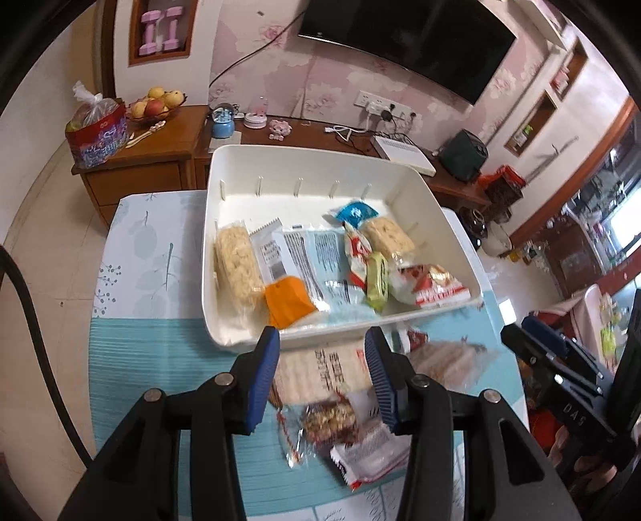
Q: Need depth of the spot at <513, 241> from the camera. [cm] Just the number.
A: 159.4
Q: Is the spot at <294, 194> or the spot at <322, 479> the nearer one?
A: spot at <322, 479>
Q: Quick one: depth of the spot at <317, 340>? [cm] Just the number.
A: 22.8
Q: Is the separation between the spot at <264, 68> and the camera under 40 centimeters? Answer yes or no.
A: no
